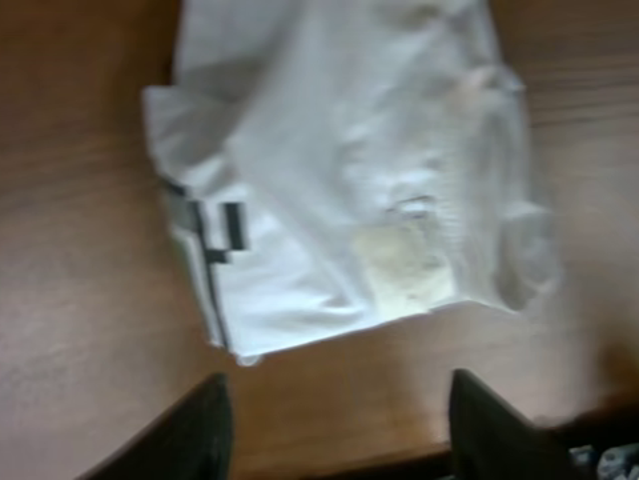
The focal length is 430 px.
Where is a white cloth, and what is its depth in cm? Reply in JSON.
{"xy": [337, 131], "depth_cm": 22.6}
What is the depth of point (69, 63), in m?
0.20
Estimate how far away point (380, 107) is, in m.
0.23
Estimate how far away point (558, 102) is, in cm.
25.1
